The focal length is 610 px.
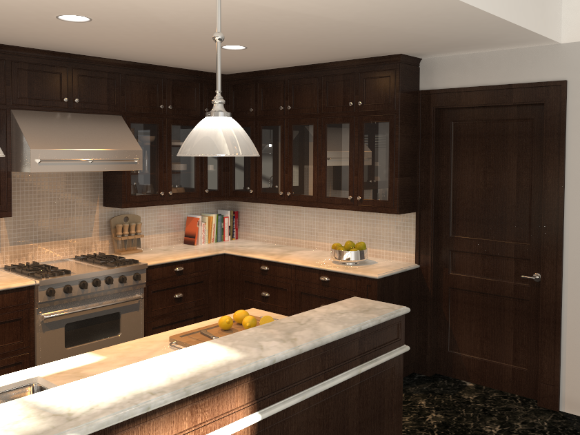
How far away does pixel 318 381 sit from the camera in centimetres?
245

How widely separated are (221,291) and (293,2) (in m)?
3.27

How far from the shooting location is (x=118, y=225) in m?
5.38

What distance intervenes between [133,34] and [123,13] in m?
0.63

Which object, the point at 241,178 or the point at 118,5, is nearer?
the point at 118,5

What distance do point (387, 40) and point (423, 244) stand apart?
5.75 feet

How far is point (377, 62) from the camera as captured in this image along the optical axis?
15.8 feet

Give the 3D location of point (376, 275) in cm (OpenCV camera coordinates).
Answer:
(65, 43, 460)

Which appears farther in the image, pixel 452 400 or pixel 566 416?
pixel 452 400

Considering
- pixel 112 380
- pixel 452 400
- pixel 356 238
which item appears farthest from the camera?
pixel 356 238

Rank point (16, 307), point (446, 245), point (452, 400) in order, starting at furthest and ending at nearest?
point (446, 245)
point (452, 400)
point (16, 307)

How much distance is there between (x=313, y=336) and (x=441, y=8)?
1874 millimetres

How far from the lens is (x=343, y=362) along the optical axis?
258 centimetres

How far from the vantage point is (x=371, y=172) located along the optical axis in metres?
4.93

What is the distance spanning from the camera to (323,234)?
5.69 meters

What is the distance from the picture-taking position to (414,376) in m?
5.07

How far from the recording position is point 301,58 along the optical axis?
4.93 m

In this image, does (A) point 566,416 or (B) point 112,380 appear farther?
(A) point 566,416

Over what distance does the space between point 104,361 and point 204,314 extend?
9.50ft

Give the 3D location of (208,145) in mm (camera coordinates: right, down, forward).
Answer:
(-295, -260, 2194)

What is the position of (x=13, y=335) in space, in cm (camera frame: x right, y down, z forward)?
(-192, 81, 429)

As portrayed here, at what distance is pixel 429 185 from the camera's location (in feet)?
16.2

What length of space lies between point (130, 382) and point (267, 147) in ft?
12.8
